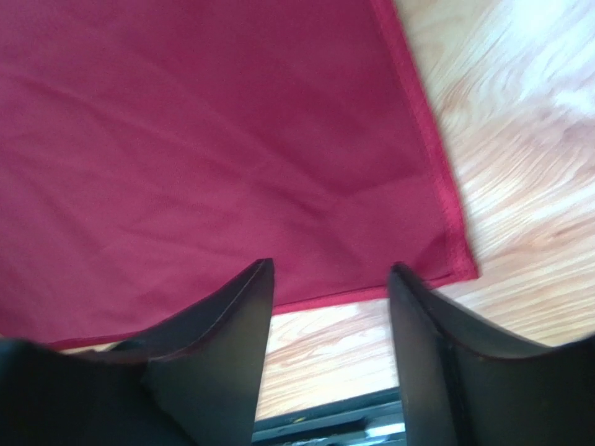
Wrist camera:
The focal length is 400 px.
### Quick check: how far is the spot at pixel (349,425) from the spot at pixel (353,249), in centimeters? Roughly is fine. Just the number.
20

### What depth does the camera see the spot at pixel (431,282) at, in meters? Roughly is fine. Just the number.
0.22

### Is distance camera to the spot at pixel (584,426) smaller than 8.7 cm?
yes

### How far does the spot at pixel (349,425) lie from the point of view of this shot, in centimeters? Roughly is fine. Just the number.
34

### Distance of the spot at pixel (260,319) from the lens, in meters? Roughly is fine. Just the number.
0.12

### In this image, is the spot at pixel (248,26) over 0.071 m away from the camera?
yes

